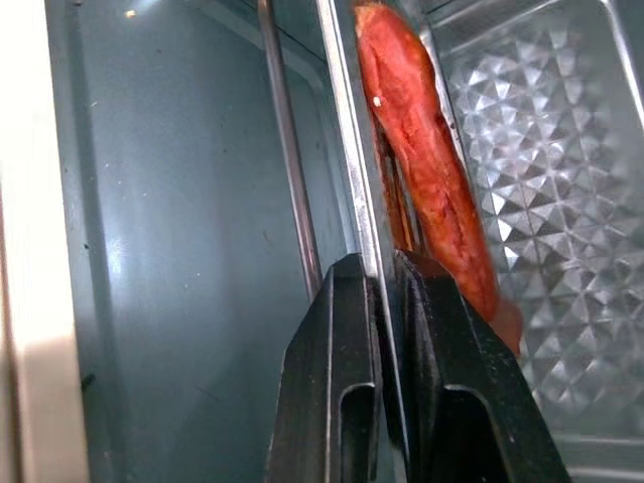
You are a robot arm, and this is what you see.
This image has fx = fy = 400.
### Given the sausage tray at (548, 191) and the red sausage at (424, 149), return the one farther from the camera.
The sausage tray

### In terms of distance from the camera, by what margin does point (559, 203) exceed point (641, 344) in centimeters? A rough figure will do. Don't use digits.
Three centimetres

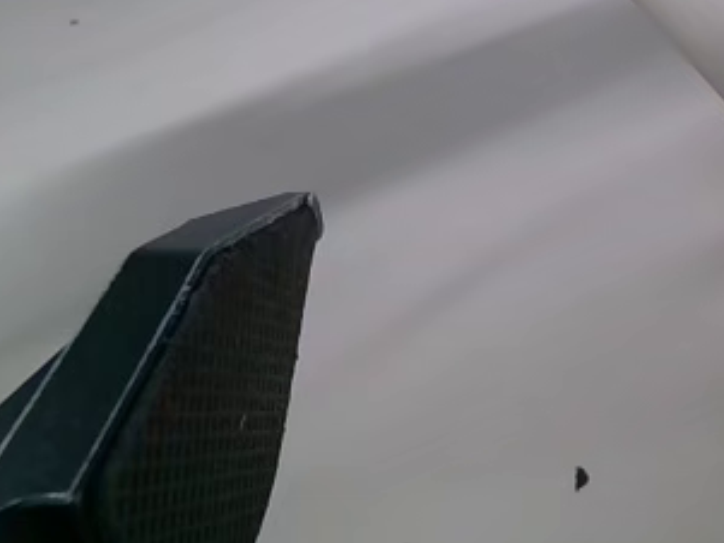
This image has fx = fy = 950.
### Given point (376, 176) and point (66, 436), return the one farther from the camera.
Point (376, 176)

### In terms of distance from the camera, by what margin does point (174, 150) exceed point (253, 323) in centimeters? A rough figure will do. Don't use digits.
Twenty-eight centimetres

